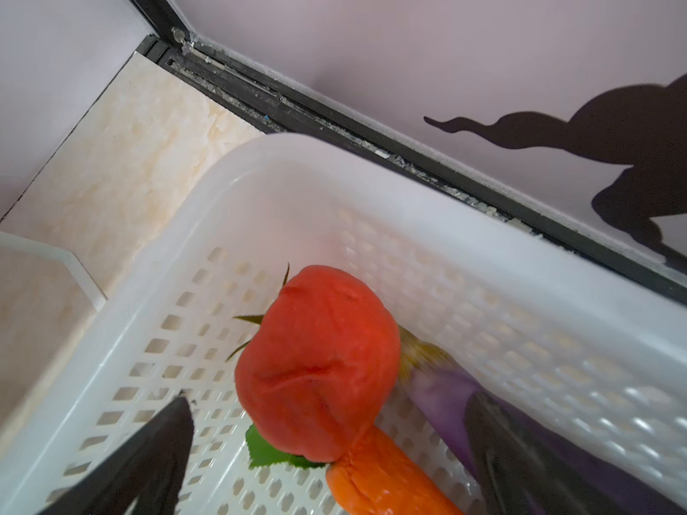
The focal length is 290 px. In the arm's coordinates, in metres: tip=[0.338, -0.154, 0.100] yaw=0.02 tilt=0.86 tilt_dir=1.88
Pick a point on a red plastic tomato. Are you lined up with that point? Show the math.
Red plastic tomato: at (317, 356)
Spot straight below the gripper: (331, 406)
Offset right in the image: about -0.005 m
Offset up in the image: about 0.015 m
Image right, in the arm's axes = (cos(yaw), sin(yaw)) = (cos(0.02), sin(0.02)) = (1.000, 0.020)
Image up, in the arm's axes = (-sin(yaw), cos(yaw)) = (-0.020, 1.000)
Move = offset right * image right + offset up * image up = -0.005 * (1.000, 0.020) + 0.015 * (-0.020, 1.000) = (-0.005, 0.015) m
Goal = tip + move = (0.338, -0.154) + (-0.005, 0.015) = (0.333, -0.139) m
Length of the move = sqrt((-0.005)^2 + 0.015^2) = 0.016 m
Lined up (within 0.02 m)? 0.016 < 0.02, so yes
